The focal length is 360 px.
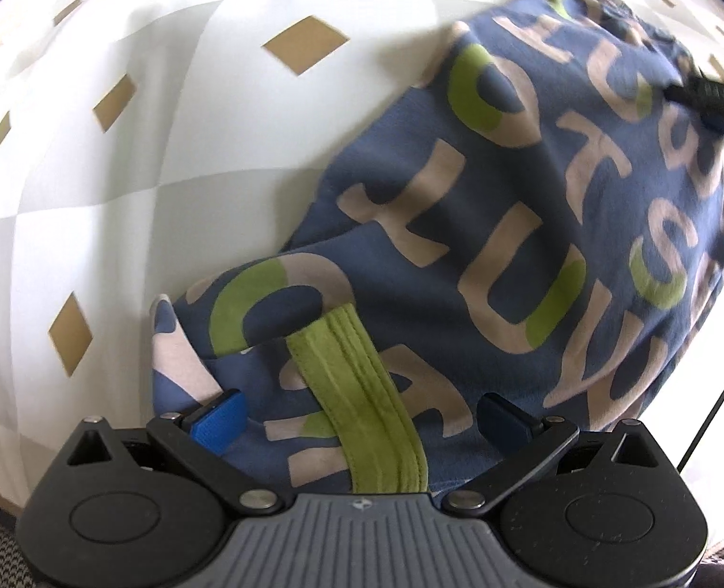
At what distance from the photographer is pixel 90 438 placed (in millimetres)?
71

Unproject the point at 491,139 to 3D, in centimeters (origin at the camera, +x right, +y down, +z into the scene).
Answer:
(6.9, -8.4, 16.8)

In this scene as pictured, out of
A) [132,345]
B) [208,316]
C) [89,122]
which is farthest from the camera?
[89,122]

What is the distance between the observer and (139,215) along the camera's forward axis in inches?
7.52

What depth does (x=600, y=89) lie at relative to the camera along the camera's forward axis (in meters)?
0.166

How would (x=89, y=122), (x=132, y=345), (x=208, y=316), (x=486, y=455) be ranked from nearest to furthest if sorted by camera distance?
(x=486, y=455) → (x=208, y=316) → (x=132, y=345) → (x=89, y=122)

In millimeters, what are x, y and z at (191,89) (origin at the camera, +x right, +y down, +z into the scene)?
(-117, -143, 194)

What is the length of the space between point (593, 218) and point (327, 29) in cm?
20.4

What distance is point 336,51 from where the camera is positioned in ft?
0.613

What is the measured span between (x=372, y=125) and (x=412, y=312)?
0.103 m

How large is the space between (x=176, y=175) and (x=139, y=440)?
0.543ft

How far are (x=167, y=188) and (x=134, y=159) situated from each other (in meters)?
0.052

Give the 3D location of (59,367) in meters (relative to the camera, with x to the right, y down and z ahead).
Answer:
(-0.230, 0.052, 0.191)

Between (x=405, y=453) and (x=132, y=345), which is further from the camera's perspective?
(x=132, y=345)

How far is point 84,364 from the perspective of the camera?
192 mm

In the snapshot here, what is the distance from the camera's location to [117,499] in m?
0.049

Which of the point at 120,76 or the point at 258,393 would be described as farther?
the point at 120,76

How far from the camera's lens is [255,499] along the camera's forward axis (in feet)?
0.194

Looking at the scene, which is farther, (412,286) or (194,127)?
(194,127)

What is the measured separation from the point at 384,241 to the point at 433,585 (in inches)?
5.67

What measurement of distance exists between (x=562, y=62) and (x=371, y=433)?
0.838 ft

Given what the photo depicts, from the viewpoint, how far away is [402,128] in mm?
176

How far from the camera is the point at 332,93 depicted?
18.3cm
